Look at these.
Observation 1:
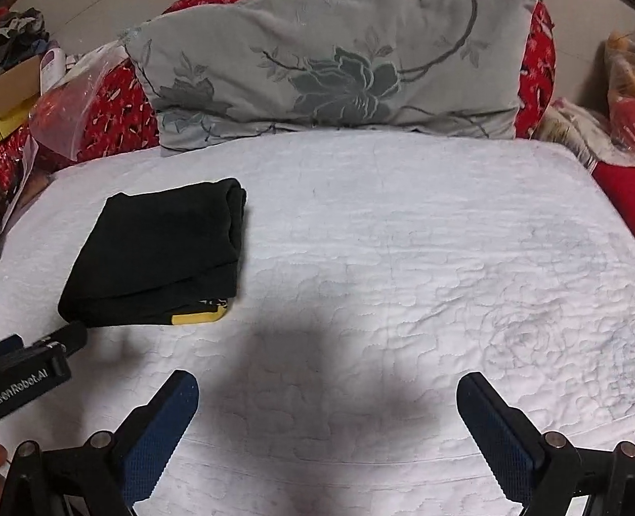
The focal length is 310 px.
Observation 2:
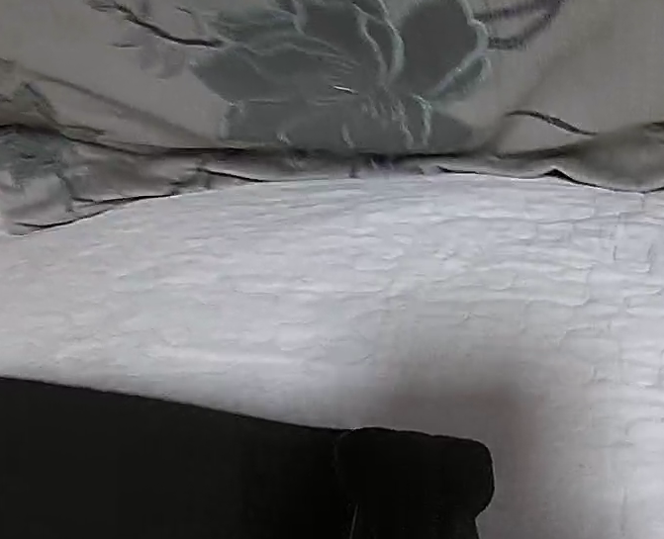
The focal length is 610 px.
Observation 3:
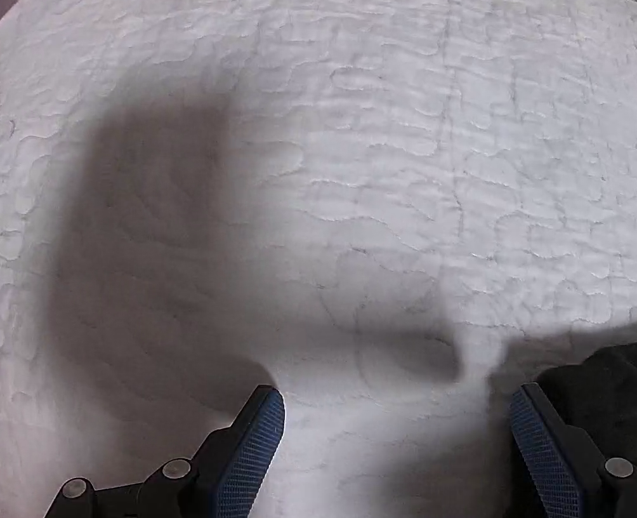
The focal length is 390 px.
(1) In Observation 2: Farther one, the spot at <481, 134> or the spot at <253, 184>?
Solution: the spot at <253, 184>
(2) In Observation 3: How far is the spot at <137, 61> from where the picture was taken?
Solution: about 0.164 m
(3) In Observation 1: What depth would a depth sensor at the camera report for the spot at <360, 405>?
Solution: about 0.193 m
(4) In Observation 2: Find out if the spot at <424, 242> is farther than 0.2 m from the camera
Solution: yes
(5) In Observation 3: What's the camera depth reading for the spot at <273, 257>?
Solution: about 0.139 m
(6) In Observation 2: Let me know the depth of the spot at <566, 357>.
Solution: about 0.235 m
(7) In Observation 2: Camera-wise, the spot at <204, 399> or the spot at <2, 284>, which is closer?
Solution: the spot at <204, 399>
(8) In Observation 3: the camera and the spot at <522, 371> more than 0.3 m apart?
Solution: no
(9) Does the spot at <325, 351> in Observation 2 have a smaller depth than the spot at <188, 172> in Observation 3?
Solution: no
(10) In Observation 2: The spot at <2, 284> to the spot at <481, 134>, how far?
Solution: about 0.353 m
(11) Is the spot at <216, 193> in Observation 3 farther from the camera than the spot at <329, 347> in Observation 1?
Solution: no
